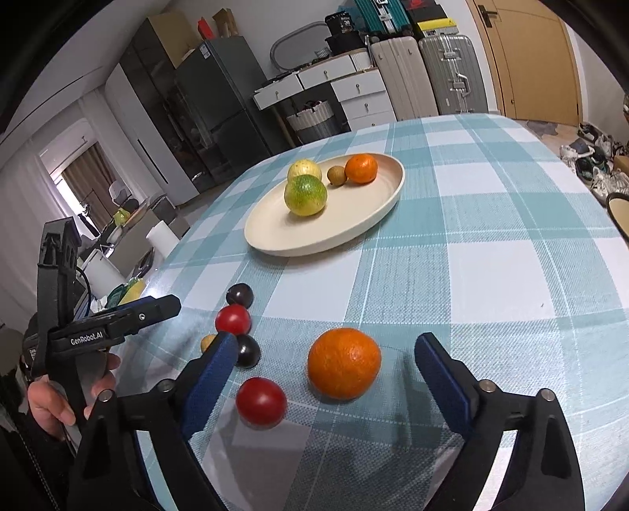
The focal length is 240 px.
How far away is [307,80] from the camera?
4.643ft

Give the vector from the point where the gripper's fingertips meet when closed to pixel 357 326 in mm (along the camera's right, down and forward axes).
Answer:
(22, 3, 42)

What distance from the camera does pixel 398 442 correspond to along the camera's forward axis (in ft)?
0.35

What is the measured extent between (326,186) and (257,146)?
2137mm

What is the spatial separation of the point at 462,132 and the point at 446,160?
135mm

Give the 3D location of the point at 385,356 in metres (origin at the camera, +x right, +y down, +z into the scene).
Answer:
(0.039, 0.055, 0.147)

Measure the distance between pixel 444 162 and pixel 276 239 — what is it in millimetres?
249

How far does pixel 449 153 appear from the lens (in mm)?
294

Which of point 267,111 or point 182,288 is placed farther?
point 267,111

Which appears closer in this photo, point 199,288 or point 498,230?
point 498,230

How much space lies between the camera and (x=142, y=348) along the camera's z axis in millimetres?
262

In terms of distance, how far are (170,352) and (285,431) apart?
0.19 m

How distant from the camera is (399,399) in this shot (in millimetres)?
125

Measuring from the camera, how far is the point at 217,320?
0.19m

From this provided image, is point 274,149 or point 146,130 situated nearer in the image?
point 274,149

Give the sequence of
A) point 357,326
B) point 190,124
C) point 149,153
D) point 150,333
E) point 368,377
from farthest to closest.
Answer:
1. point 149,153
2. point 190,124
3. point 150,333
4. point 357,326
5. point 368,377

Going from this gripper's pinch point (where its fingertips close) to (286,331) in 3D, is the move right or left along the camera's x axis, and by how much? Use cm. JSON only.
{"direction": "left", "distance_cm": 3.4}

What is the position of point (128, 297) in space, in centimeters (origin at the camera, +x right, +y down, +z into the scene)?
(-53.2, 6.8, 48.5)

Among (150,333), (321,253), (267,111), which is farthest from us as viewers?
(267,111)

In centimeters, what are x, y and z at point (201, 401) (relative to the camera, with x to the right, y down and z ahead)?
(-4.5, 4.7, 7.0)

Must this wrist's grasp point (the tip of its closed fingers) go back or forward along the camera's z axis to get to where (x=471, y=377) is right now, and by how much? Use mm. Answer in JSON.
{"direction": "back", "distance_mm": 59}

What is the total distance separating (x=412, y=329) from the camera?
153 millimetres

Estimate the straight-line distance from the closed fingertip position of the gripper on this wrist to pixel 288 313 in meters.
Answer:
0.09

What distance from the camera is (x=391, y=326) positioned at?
0.527 ft

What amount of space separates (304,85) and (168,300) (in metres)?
1.95

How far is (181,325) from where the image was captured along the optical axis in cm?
26.0

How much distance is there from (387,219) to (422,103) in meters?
1.64
